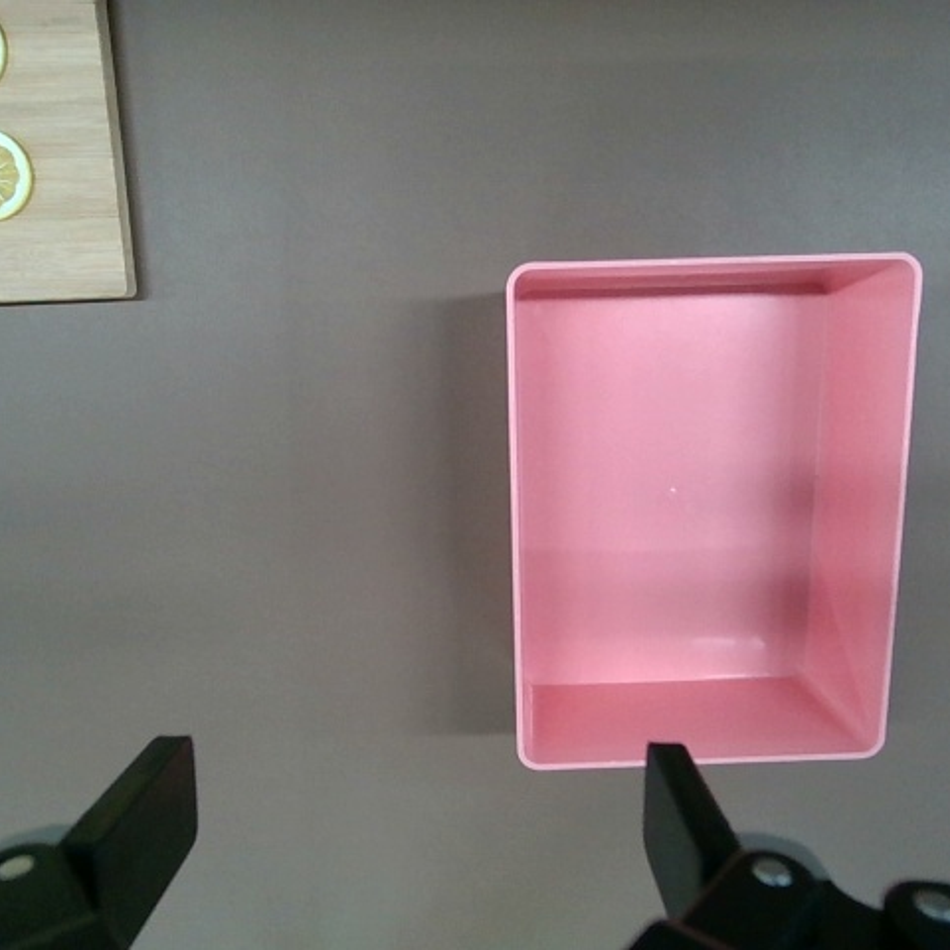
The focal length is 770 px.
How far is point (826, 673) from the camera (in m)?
0.565
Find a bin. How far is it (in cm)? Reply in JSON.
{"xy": [711, 749], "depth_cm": 51.2}
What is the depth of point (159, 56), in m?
0.508
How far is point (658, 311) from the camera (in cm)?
54.4
